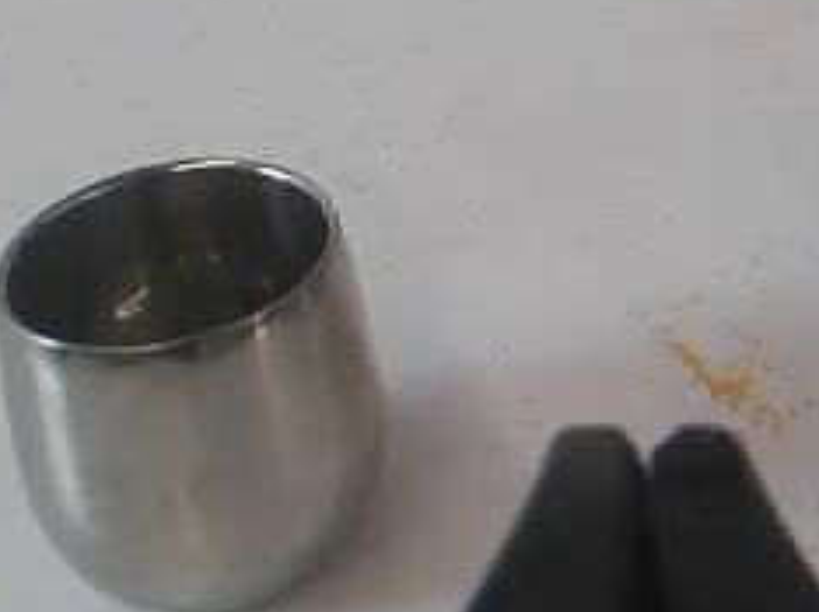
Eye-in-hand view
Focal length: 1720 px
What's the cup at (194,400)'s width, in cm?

6.9

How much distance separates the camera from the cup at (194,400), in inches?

12.7

